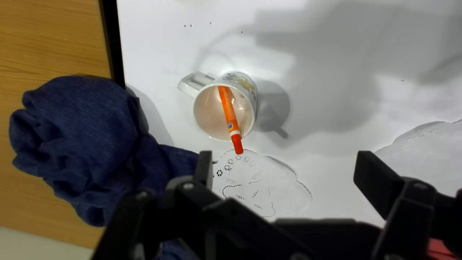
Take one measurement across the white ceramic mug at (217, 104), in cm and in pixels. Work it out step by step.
True span ≈ 9.8 cm
Endpoints: (217, 77), (218, 140)
Span in the image = √((218 - 217)² + (140 - 77)²) = 63 px
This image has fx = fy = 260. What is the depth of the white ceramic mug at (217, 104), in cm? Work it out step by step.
Distance = focal length · true span / span in the image = 260 · 9.8 / 63 = 40.4 cm
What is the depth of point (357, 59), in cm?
39.4
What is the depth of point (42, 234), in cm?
86.3
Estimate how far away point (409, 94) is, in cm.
40.4
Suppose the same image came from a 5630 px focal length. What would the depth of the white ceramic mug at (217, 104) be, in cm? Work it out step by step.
Distance = focal length · true span / span in the image = 5630 · 9.8 / 63 = 875.8 cm
